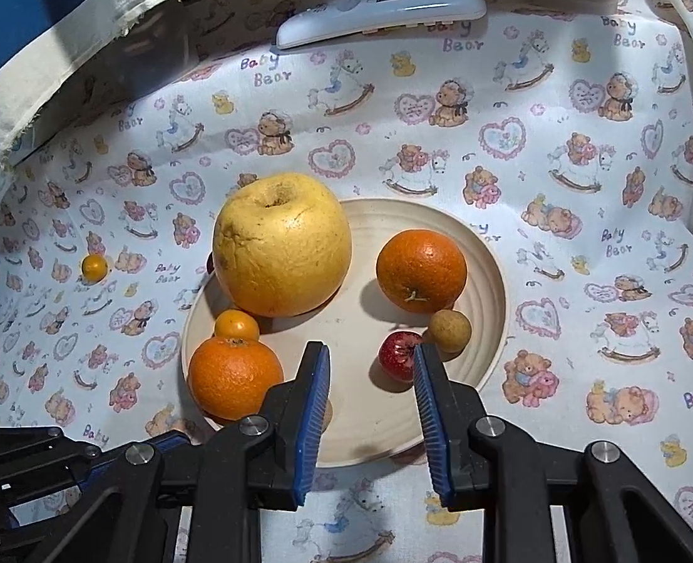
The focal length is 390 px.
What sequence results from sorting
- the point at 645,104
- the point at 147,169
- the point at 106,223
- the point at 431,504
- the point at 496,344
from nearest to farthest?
the point at 431,504
the point at 496,344
the point at 645,104
the point at 147,169
the point at 106,223

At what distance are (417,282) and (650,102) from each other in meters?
0.231

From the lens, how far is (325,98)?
9.68 inches

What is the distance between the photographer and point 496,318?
0.638 feet

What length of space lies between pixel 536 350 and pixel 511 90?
179mm

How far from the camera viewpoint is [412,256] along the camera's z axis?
199 millimetres

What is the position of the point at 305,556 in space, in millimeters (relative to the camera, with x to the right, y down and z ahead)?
(-21, 131, 148)

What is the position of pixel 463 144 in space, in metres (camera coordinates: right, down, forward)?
(0.087, -0.103, 0.266)

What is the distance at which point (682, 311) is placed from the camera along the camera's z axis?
18.3 cm

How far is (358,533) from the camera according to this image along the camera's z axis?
151 mm

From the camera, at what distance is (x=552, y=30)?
0.628ft

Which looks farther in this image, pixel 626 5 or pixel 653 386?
pixel 626 5

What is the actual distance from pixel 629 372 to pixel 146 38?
0.413m

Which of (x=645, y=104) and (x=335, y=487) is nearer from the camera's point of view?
(x=335, y=487)

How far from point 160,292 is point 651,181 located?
16.91 inches

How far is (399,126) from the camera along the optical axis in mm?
261

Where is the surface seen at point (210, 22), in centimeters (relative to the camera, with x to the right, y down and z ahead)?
(-14.3, -25.6, 30.4)

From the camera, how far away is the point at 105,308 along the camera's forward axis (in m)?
0.313

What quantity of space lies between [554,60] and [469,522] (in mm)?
286

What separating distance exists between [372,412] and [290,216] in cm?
11.2

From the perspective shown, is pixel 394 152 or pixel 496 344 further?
pixel 394 152

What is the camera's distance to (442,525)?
0.476 ft

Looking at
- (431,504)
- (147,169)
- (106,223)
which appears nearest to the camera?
(431,504)
